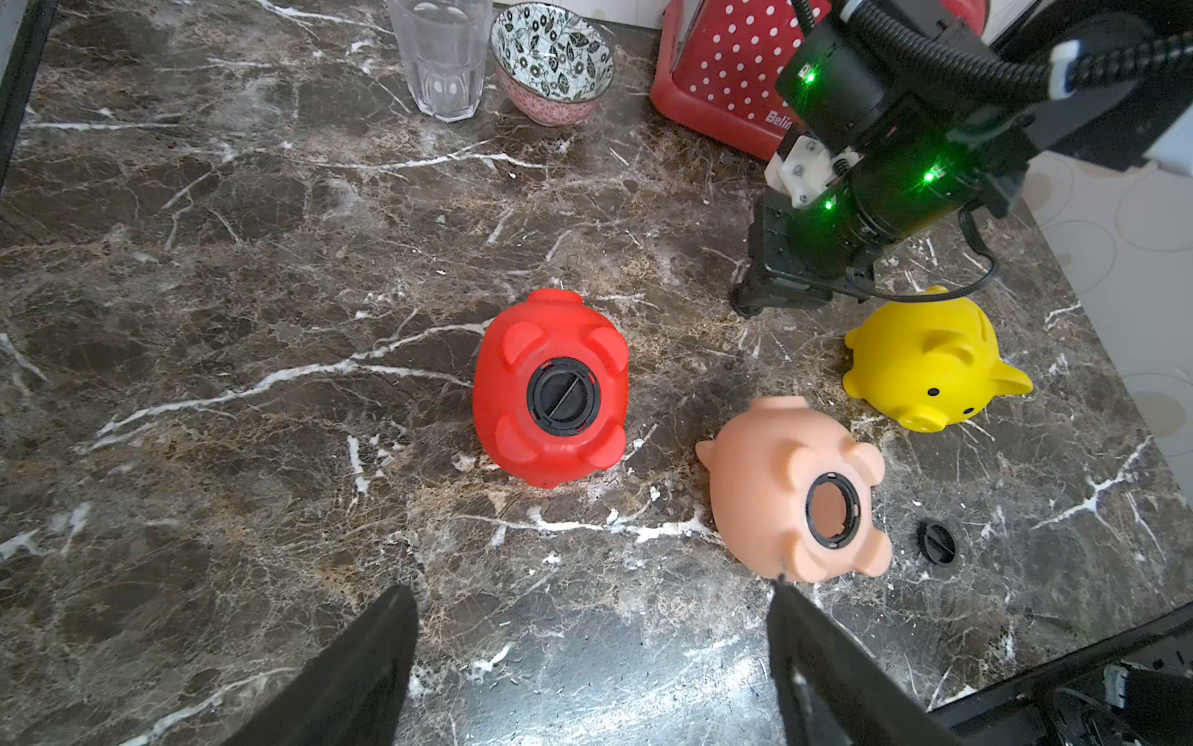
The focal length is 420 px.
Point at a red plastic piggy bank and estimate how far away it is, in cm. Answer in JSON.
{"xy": [553, 377], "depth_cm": 24.7}
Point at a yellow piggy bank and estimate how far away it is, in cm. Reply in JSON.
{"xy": [929, 374], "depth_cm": 33.9}
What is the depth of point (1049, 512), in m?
0.434
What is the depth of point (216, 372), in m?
0.289
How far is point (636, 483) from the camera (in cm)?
33.6
